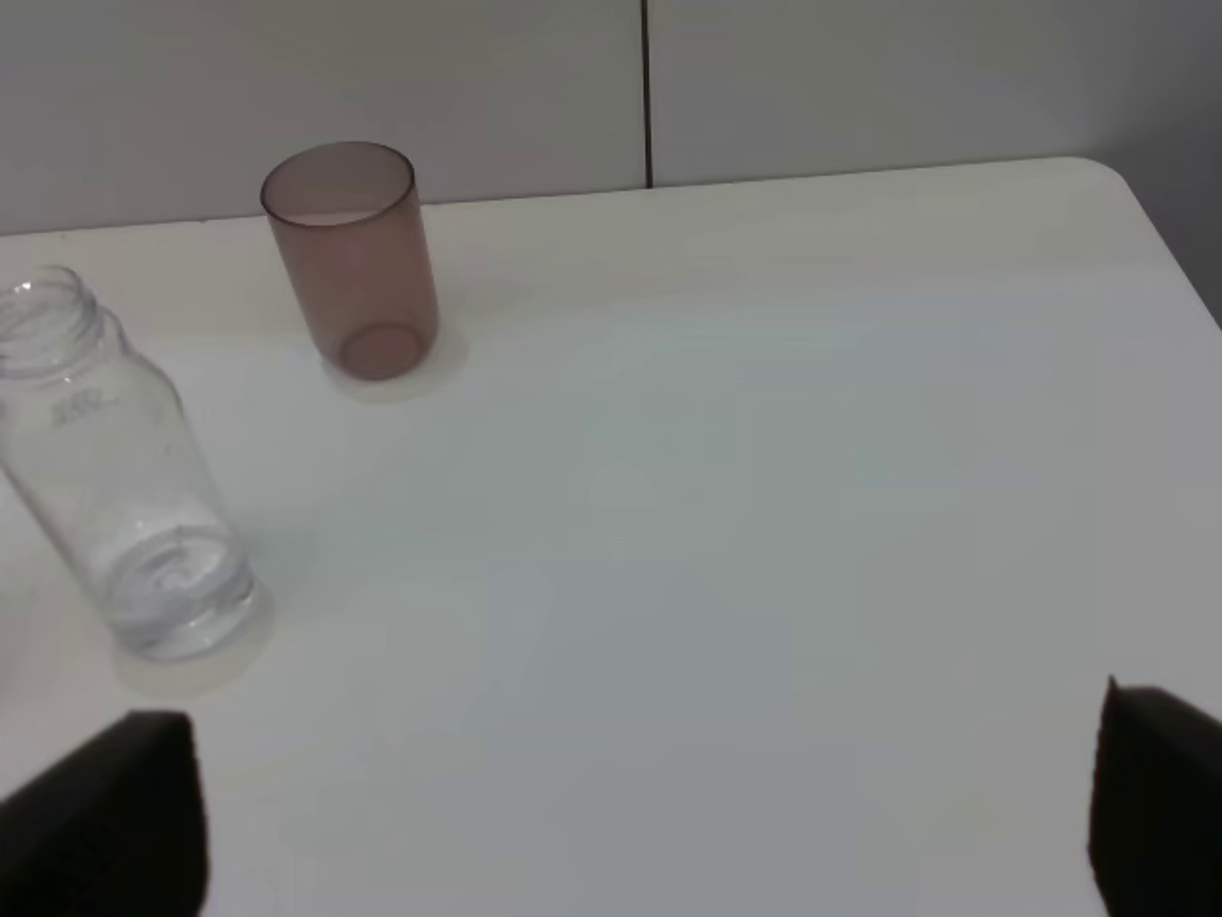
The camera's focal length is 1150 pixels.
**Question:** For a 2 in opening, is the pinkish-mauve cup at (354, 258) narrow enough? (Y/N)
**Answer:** N.

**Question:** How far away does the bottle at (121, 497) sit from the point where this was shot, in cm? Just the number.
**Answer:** 40.4

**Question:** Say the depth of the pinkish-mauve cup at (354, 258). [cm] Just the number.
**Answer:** 53.4

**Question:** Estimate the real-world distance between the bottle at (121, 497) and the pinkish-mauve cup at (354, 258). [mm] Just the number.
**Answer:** 176

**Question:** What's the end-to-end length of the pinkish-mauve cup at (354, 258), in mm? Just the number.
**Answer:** 116

